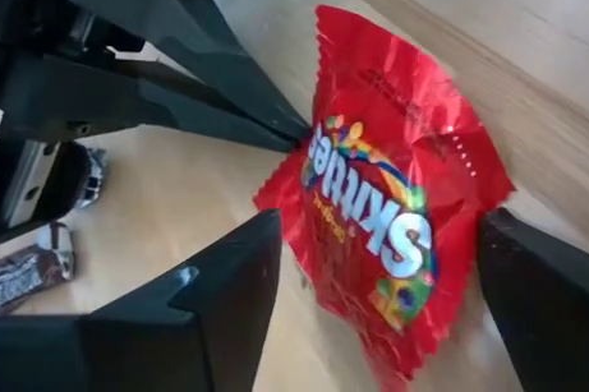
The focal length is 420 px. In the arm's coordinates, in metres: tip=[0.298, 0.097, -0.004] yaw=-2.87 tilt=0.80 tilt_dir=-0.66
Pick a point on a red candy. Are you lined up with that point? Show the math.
Red candy: at (382, 193)
Where the gripper would land if lowered straight down: (387, 230)
Gap right in the picture ≈ 0.001 m
Gap up in the picture ≈ 0.009 m
Picture right, in the arm's axes = (cos(yaw), sin(yaw)) = (cos(-2.87), sin(-2.87)) = (-0.963, -0.268)
Picture up, in the arm's axes = (-sin(yaw), cos(yaw)) = (0.268, -0.963)
Move = gap right · picture right + gap up · picture up = 0.001 · (-0.963, -0.268) + 0.009 · (0.268, -0.963) = (0.001, -0.009) m
Goal = tip + move = (0.298, 0.097) + (0.001, -0.009) = (0.299, 0.088) m
Length of the move = √(0.001² + (-0.009)²) = 0.009 m
Lined up (within 0.02 m)? 0.009 < 0.02, so yes
